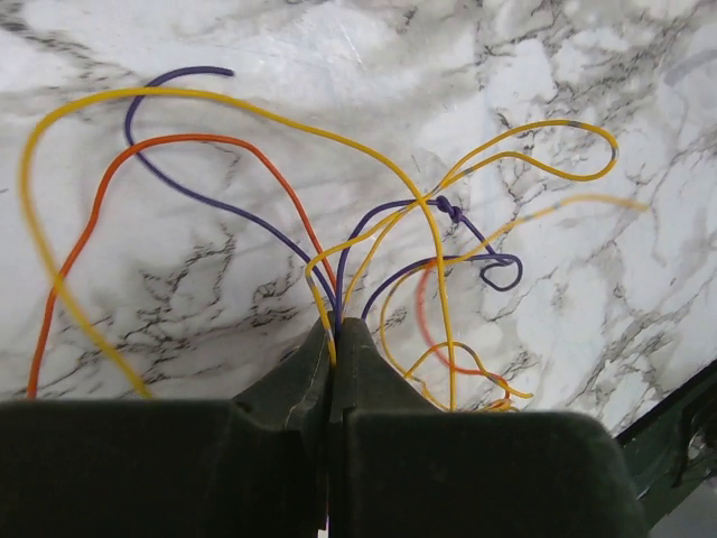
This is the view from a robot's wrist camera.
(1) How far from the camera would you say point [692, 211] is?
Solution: 12.0 in
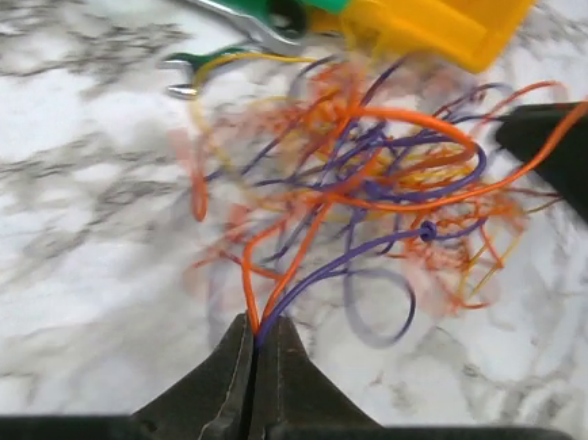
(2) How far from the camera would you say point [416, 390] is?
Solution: 12.1 in
